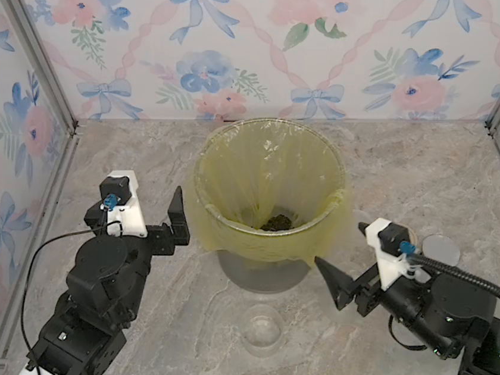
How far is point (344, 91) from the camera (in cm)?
120.3
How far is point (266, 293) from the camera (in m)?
0.925
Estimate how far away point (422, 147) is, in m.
1.183
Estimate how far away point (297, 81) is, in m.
1.174
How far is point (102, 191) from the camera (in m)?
0.550
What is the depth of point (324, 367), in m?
0.836
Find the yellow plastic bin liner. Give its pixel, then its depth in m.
(286, 179), 0.896 m
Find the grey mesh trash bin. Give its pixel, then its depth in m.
(263, 276), 0.951 m
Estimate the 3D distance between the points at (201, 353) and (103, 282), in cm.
43.6
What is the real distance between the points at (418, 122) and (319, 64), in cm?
34.4
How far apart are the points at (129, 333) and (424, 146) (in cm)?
85.2
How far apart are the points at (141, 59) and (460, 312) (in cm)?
91.9
